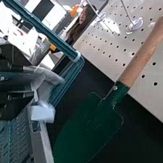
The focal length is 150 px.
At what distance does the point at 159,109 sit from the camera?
0.674ft

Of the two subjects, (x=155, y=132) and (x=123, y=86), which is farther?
(x=155, y=132)

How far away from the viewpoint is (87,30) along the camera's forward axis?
1.664 ft

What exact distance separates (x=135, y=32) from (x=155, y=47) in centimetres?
18.4

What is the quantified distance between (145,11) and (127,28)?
5.5 centimetres

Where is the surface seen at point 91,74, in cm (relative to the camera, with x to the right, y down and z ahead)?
(2.8, -2.0, 41.0)

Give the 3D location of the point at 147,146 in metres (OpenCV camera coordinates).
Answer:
(0.099, 0.097, 0.213)

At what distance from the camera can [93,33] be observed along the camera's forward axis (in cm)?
46.4

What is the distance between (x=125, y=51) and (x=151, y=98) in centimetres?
13.3

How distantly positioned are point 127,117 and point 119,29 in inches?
9.11

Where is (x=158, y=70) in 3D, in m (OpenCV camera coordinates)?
(0.130, -0.019, 0.237)

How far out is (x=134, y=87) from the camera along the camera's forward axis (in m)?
0.26

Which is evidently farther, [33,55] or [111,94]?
[33,55]

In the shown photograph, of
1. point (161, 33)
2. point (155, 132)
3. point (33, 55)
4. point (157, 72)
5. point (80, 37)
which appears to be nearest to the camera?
point (161, 33)

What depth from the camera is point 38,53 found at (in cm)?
45.2

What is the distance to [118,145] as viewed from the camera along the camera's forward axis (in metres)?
0.25

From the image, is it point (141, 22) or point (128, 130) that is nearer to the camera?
point (128, 130)

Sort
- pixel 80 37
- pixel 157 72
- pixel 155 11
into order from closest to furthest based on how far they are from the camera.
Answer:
pixel 157 72 < pixel 155 11 < pixel 80 37

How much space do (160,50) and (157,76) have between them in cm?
5.4

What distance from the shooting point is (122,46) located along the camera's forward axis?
33.2 centimetres

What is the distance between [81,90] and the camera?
404 millimetres

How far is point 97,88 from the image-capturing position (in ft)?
1.20

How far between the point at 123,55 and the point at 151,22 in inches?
3.61
